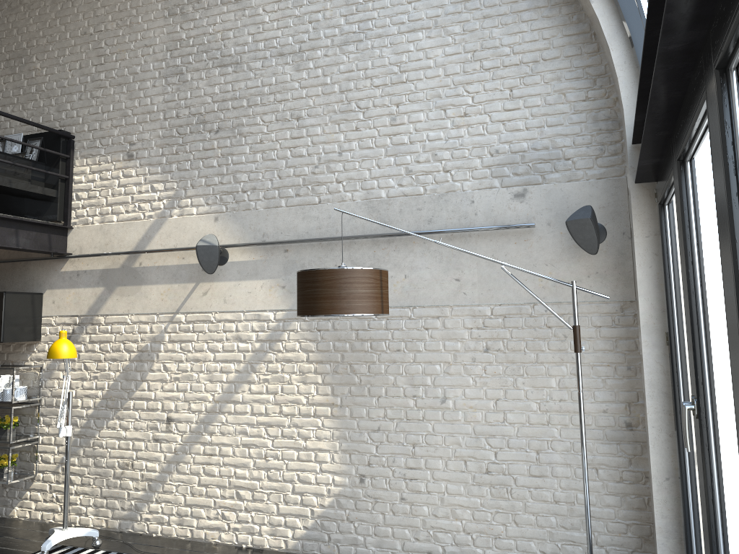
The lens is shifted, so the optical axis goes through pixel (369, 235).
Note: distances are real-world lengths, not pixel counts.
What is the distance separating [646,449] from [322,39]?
3.65 meters

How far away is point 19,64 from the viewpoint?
20.0 ft

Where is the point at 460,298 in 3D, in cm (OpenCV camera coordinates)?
(62, 43, 434)

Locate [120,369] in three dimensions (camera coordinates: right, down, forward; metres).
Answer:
(-2.05, 1.11, 5.27)

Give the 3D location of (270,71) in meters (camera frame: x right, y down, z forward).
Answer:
(-0.79, -1.31, 5.10)

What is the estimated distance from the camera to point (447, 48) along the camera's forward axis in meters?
4.59

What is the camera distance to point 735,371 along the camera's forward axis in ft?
5.23

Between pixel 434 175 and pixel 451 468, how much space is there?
1.99 meters

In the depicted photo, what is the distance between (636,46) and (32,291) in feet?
17.2

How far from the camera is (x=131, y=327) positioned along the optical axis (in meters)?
5.28

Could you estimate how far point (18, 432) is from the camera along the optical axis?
5548 millimetres

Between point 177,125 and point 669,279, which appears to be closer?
point 669,279

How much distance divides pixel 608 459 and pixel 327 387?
1919mm

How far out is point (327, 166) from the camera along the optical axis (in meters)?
4.82

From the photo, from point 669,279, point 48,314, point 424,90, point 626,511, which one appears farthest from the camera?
point 48,314

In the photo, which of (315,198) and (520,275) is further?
(315,198)

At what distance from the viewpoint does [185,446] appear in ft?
16.3

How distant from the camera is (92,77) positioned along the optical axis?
5.76 meters

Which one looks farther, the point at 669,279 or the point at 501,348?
the point at 501,348

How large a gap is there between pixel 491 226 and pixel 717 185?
2.61 meters

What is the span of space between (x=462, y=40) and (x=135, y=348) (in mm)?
3546

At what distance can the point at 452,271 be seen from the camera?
14.4 ft

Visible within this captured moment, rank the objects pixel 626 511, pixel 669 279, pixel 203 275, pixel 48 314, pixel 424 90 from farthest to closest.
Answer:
1. pixel 48 314
2. pixel 203 275
3. pixel 424 90
4. pixel 626 511
5. pixel 669 279
